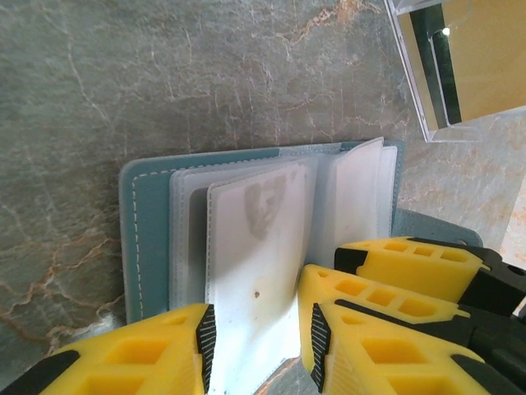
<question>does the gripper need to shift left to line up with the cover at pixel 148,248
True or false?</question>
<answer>True.</answer>
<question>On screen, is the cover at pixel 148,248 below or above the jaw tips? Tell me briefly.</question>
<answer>The cover at pixel 148,248 appears above the jaw tips in the photo.</answer>
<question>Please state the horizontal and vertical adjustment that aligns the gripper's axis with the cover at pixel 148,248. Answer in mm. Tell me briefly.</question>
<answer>It's 32 mm to the left and 20 mm up.</answer>
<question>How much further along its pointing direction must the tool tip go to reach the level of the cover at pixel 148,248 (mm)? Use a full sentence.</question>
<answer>Measured along the approach axis, the fingertips are short of the cover at pixel 148,248 by 5 mm.</answer>
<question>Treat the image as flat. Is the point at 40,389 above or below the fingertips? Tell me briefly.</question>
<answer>In the image, the point at 40,389 is below the fingertips.</answer>
